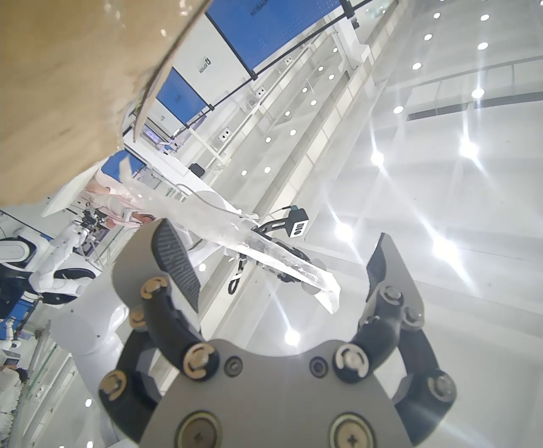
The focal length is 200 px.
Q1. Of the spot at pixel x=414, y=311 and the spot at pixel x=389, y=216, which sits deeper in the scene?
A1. The spot at pixel x=389, y=216.

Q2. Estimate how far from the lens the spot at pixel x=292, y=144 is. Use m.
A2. 6.48 metres.

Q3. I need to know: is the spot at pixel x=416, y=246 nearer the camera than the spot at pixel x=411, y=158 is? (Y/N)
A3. Y.

